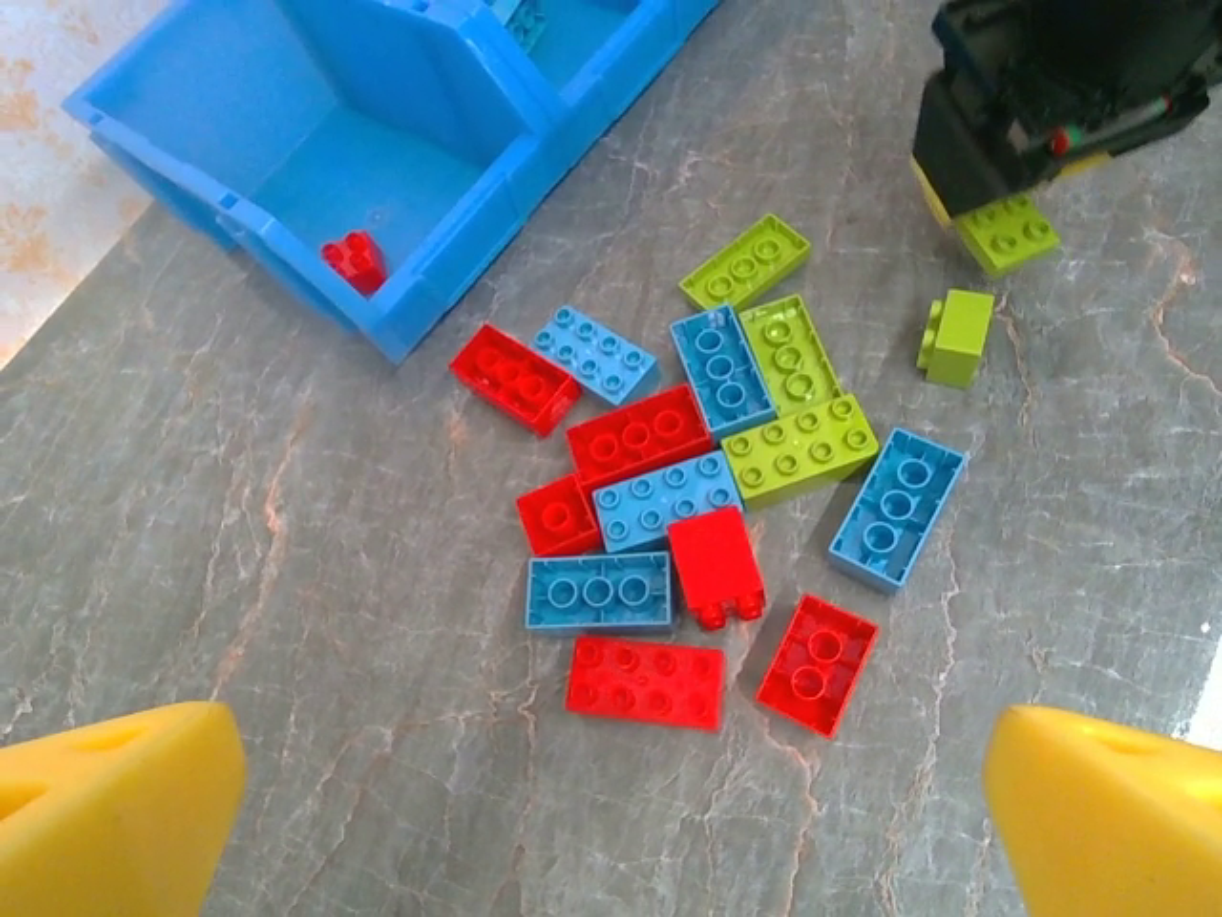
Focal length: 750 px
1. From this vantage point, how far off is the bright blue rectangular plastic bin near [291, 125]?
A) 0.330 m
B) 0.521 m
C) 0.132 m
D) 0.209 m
B)
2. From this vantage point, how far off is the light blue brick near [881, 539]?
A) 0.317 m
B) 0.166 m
A)
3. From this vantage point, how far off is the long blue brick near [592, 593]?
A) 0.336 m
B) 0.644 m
A)
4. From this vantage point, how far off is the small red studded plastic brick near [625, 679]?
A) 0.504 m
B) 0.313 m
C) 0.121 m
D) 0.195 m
B)
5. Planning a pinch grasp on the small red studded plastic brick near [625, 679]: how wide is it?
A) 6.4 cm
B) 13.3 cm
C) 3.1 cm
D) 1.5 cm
C)
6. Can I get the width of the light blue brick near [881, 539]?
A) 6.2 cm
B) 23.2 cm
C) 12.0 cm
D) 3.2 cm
D)
